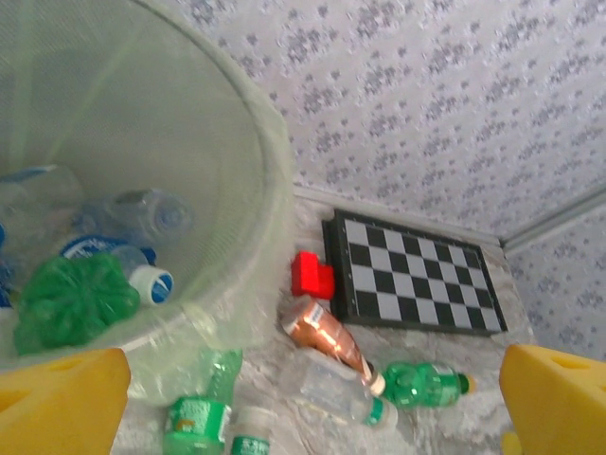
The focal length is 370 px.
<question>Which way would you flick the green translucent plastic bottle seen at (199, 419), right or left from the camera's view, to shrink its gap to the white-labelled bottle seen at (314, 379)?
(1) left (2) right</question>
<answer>2</answer>
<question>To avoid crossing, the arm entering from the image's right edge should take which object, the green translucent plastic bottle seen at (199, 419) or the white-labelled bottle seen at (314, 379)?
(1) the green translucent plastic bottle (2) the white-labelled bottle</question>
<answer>2</answer>
